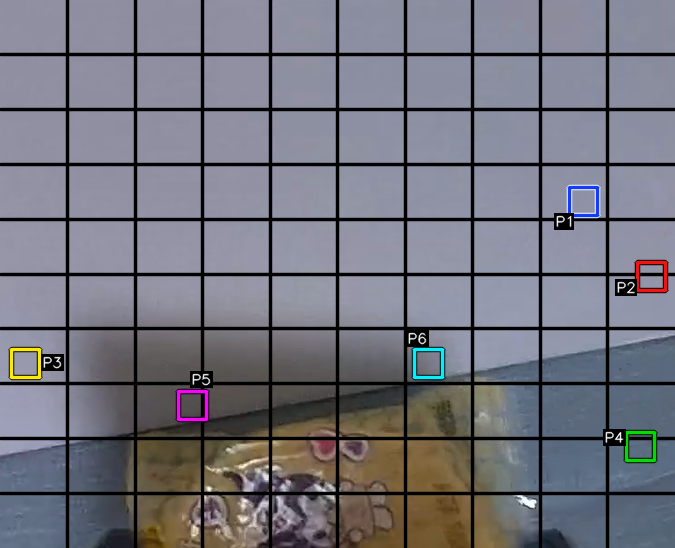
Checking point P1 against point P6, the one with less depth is point P1.
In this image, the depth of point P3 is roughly 0.10 m.
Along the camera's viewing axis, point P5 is 0.13 m out.
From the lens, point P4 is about 0.14 m away.
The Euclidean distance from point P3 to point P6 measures 0.10 m.
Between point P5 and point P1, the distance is 0.10 m.
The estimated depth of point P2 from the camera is 0.15 m.
